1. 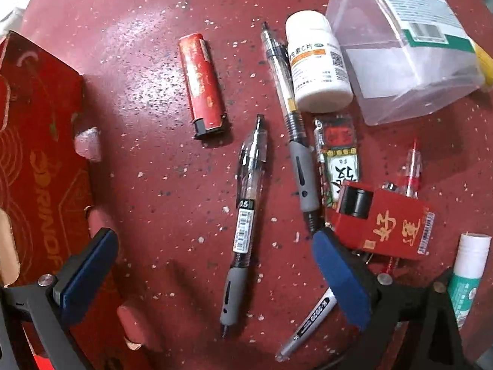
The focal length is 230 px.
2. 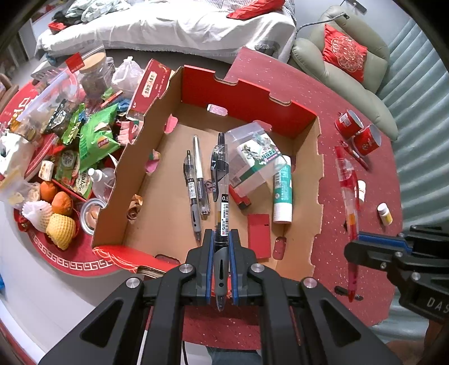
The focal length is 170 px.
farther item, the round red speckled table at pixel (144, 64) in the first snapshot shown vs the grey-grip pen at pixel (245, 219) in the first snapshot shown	round red speckled table
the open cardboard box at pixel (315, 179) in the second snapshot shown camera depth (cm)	21.8
